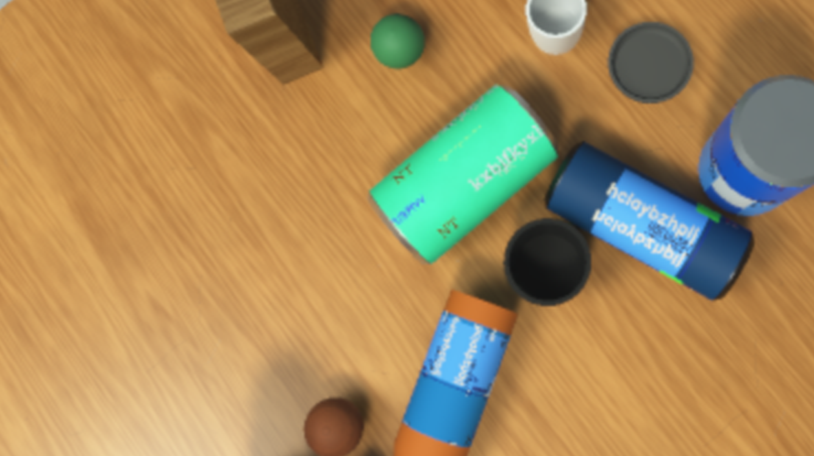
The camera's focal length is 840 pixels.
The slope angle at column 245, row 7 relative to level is 0°.
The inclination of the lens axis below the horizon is 77°.
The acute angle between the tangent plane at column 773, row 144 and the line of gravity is 90°.
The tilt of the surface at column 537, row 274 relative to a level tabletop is 0°.
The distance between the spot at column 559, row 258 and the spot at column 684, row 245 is 0.09 meters.
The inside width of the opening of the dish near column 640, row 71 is 0.06 meters.
